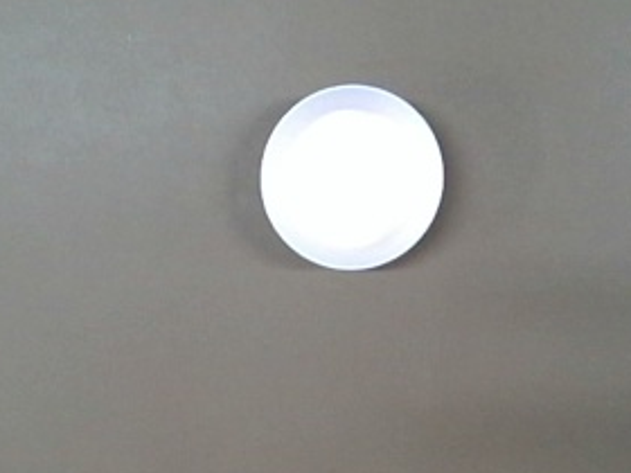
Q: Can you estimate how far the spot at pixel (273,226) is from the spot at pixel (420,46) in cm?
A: 15.9 cm.
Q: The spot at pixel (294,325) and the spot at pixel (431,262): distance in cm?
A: 10.8 cm.
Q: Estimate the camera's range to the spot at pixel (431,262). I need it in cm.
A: 62.6 cm.
